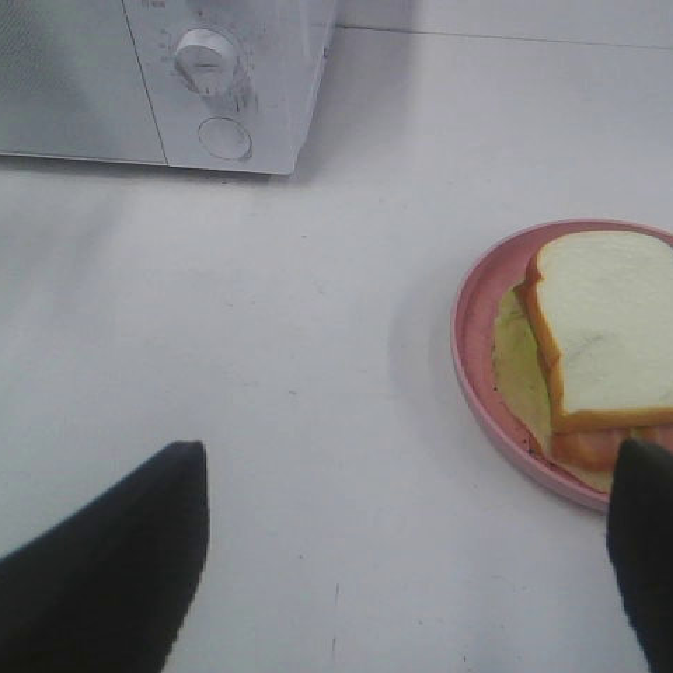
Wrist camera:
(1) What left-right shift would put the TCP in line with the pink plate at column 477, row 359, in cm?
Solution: 4.6 cm right.
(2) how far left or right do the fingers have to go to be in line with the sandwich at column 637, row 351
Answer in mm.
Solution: 127 mm right.
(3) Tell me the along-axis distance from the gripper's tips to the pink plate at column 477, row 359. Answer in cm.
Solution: Roughly 28.2 cm.
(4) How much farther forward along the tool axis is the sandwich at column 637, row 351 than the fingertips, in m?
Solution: Roughly 0.243 m.
